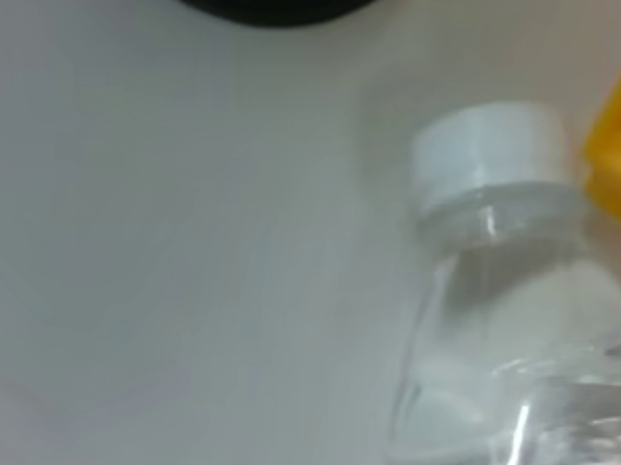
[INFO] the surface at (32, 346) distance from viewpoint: 10.6 inches
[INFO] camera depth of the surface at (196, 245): 10.8 inches
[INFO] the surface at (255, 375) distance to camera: 10.4 inches
